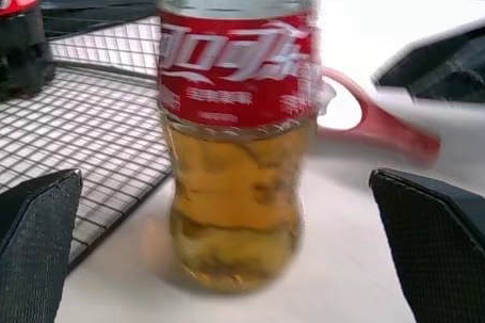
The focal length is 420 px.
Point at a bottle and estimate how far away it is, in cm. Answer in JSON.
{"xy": [240, 78], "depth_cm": 13.2}
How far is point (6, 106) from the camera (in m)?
0.34
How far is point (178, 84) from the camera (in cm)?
14.0
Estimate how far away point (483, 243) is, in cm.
6.6
